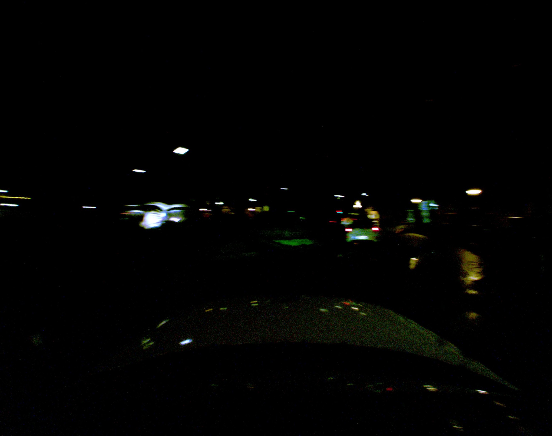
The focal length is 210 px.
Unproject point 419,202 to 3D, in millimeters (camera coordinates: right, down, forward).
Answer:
(19084, -1846, 28150)

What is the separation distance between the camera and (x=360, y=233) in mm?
10831

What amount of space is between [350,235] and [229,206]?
175 feet

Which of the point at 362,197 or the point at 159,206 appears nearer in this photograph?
the point at 159,206

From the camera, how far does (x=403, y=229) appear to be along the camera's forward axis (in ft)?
77.9

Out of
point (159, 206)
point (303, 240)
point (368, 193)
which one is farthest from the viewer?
point (368, 193)

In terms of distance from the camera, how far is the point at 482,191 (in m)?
17.8

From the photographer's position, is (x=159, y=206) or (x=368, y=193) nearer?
(x=159, y=206)

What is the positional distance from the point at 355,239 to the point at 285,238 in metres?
3.97

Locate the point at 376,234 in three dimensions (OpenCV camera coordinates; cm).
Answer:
(491, 89, 1045)

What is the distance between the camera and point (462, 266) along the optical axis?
662cm

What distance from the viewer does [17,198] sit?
38.2m

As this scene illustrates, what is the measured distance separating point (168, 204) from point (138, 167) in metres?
13.5

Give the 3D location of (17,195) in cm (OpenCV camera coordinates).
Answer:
(-4864, -396, 3828)

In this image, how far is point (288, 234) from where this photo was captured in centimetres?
1272

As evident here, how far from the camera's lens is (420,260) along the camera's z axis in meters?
7.22

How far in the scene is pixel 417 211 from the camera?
2856cm

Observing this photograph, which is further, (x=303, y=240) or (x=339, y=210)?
(x=339, y=210)

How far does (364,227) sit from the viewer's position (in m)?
10.7

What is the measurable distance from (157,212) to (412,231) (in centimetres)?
2606

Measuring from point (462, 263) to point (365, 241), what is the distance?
13.4ft

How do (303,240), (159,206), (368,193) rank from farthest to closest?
(368,193) > (159,206) > (303,240)

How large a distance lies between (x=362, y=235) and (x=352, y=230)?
563 millimetres
